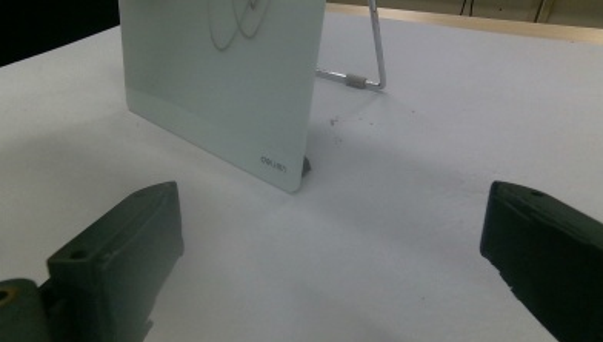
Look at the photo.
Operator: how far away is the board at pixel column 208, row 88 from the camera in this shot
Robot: 23.1 centimetres.
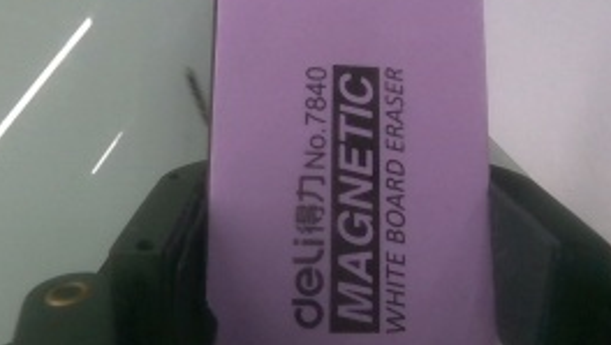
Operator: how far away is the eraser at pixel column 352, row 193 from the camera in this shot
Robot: 8.1 centimetres.
